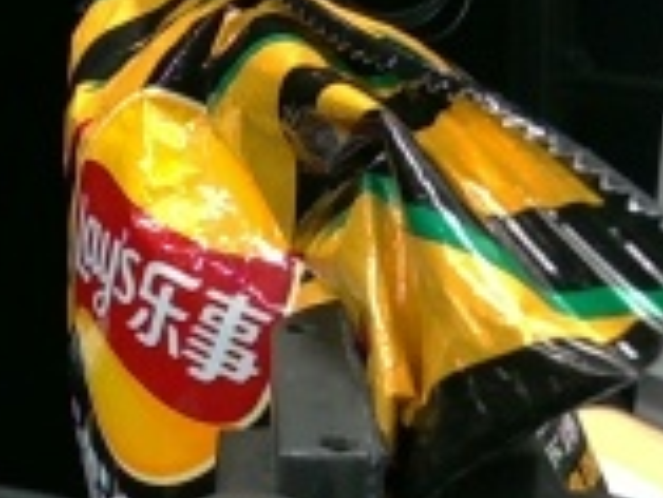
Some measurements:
Which one is closer to the lens, the point at (639, 103) or the point at (643, 491), in this image? Answer: the point at (643, 491)
If I'm looking through this camera, how far away is the point at (382, 6)? Answer: ~59.5 inches
Find the distance between the point at (648, 445) and the camera. Answer: ~24.5 inches
Length of the straight line joining the point at (639, 103) and the point at (382, 6)? Answer: ~16.8 inches
